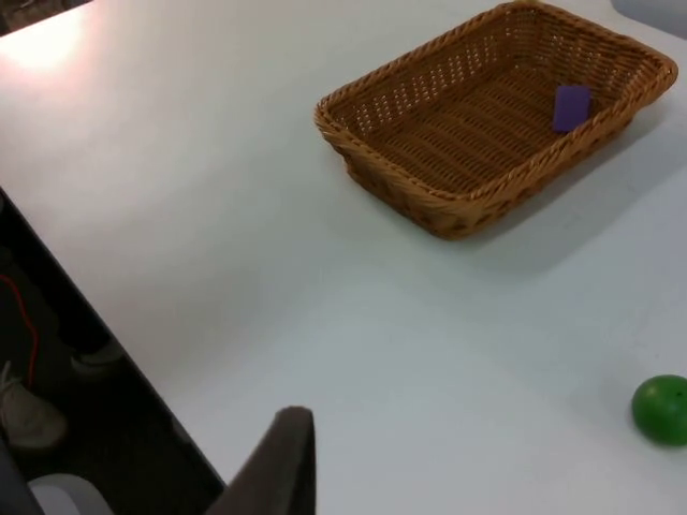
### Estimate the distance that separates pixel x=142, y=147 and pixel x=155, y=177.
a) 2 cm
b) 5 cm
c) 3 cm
b)

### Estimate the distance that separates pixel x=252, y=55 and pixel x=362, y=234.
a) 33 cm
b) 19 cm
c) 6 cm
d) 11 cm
a)

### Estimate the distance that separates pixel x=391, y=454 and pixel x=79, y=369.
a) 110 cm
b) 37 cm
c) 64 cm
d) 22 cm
a)

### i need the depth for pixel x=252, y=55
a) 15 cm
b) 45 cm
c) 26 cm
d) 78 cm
d)

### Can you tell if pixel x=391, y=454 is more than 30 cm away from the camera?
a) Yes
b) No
a)

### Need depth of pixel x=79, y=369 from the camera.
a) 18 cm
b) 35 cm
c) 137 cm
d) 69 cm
c)

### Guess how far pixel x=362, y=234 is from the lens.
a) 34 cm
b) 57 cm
b)

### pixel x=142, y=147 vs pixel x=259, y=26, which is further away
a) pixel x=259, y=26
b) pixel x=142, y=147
a)

